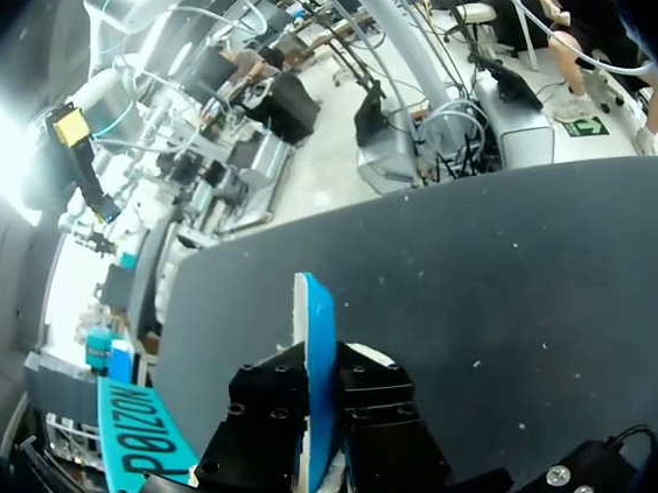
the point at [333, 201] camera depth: 56.1 inches
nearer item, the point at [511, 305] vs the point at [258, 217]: the point at [511, 305]
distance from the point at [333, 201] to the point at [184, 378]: 48.5 inches
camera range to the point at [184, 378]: 13.0 inches
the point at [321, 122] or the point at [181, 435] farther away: the point at [321, 122]
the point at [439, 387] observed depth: 4.9 inches
